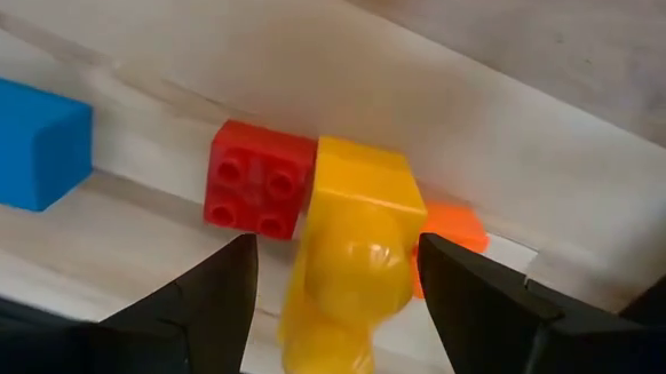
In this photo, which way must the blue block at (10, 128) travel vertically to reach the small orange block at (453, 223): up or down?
down
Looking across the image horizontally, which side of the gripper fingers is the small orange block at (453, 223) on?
right
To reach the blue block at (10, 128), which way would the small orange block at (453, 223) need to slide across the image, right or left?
left
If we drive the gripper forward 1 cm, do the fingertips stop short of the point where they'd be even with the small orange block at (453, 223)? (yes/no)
yes
